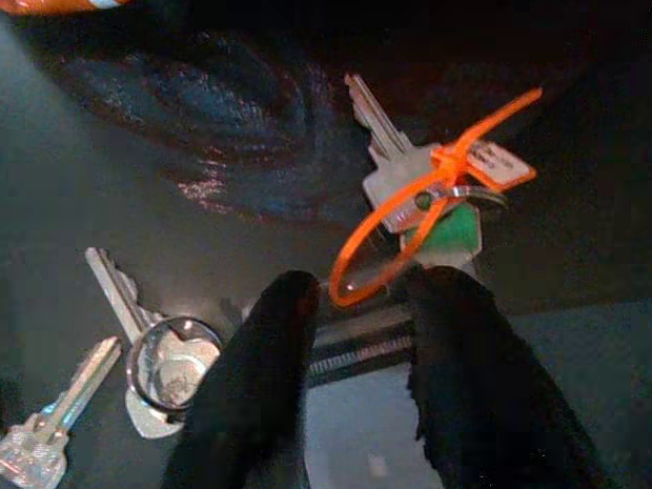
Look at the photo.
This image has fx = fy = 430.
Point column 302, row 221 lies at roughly 11.7 centimeters from the camera.
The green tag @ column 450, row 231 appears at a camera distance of 10.8 centimeters.
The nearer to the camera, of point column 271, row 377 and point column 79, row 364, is point column 271, row 377.
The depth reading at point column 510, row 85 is 12.5 centimeters.
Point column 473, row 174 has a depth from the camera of 10.7 centimeters.
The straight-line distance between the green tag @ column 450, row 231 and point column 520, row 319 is 2.9 centimeters.
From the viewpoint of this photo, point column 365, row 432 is 10.0 centimeters away.
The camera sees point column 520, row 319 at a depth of 11.0 centimeters.
